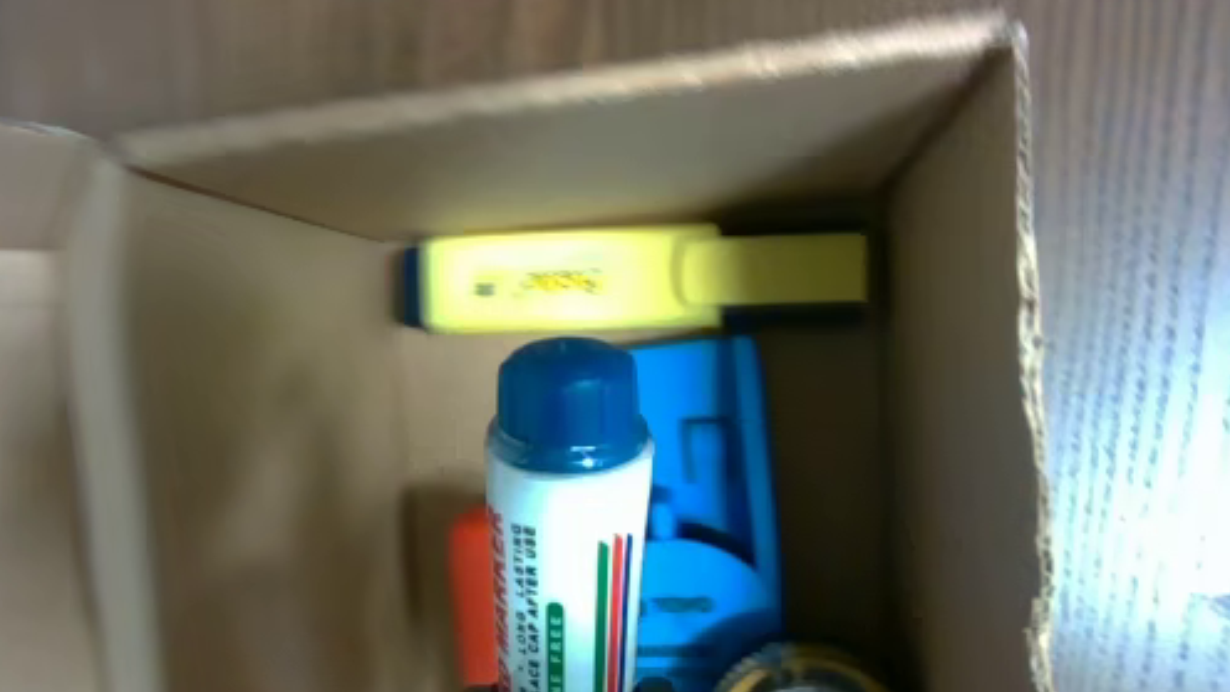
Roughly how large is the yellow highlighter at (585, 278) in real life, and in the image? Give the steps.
Physical size ≈ 11.6 cm
Edges: (406, 285), (865, 269)
Size in pixels = √((865 − 406)² + (285 − 269)²) = 459 px
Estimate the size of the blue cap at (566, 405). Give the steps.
Physical size ≈ 1.2 cm
Edges: (499, 405), (636, 405)
Size in pixels = 636 − 499 = 137 px
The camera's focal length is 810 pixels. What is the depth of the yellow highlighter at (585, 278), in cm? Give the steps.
Depth = focal length × physical size ÷ size in pixels = 810 × 11.6 ÷ 459 = 20.5 cm
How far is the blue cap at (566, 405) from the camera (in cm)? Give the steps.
Depth = focal length × physical size ÷ size in pixels = 810 × 1.2 ÷ 137 = 7.1 cm
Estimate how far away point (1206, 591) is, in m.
0.184
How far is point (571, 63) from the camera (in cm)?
20.9
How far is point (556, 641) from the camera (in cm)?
7.7
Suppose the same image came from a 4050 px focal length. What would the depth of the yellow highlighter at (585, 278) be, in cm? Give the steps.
Depth = focal length × physical size ÷ size in pixels = 4050 × 11.6 ÷ 459 = 102.4 cm
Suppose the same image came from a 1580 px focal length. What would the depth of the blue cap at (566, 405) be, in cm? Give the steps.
Depth = focal length × physical size ÷ size in pixels = 1580 × 1.2 ÷ 137 = 13.8 cm
